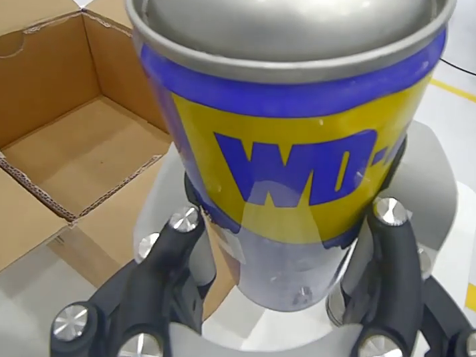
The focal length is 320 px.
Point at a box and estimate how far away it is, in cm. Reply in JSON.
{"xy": [20, 128], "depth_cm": 46.7}
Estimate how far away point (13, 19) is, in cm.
40.7
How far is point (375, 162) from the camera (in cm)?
7.4
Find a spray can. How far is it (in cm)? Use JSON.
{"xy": [290, 18], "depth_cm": 5.0}
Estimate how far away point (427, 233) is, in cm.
8.9
